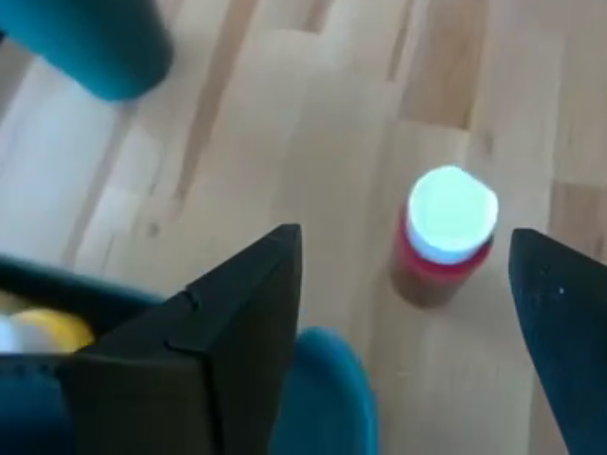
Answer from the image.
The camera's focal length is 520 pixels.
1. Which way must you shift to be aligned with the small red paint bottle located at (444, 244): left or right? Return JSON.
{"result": "right"}
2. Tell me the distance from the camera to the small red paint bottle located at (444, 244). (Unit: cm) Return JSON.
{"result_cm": 15.3}
